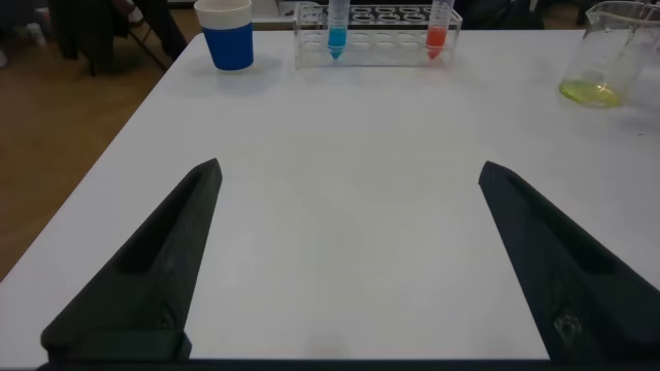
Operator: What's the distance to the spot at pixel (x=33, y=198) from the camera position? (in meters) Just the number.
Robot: 1.314
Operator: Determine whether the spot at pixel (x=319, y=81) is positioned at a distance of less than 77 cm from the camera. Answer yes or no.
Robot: Yes.
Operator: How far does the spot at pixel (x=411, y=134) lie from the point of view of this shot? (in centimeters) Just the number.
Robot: 38.3
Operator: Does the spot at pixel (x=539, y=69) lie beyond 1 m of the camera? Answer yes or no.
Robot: No.
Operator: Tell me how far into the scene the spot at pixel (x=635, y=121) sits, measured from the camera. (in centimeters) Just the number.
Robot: 40.2
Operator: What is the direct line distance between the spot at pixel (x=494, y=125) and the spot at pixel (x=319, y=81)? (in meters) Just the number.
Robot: 0.236
